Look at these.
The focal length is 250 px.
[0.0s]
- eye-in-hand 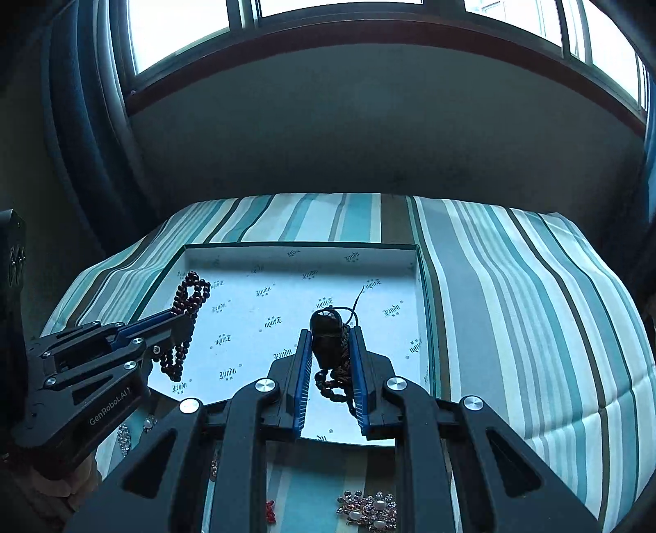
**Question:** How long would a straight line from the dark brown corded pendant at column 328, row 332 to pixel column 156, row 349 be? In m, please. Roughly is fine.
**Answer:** 0.10

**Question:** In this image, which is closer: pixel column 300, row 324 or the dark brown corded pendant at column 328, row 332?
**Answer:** dark brown corded pendant at column 328, row 332

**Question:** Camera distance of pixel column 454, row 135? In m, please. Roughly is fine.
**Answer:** 0.54

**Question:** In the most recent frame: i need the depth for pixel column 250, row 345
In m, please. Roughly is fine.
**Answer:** 0.24

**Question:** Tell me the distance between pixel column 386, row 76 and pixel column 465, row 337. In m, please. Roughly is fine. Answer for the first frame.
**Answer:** 0.60

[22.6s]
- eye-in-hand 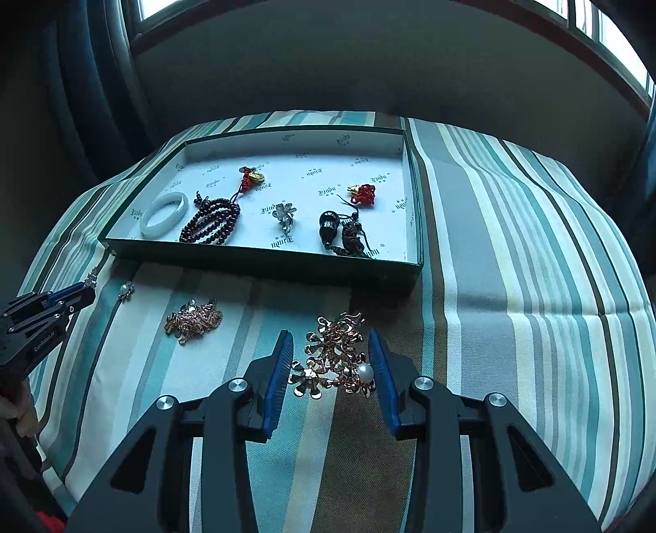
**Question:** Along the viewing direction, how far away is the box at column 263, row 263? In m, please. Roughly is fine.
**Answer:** 0.17

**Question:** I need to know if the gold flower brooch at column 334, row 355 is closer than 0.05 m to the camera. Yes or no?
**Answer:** no

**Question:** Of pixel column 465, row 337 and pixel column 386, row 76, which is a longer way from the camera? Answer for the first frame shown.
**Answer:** pixel column 386, row 76

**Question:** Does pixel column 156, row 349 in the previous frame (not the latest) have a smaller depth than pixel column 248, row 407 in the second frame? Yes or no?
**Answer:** no

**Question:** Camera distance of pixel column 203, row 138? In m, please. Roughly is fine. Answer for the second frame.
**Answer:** 0.30

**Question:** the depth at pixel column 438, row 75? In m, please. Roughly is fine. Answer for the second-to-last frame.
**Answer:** 0.43

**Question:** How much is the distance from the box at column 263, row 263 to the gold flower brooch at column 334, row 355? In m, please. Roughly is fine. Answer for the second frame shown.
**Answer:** 0.09

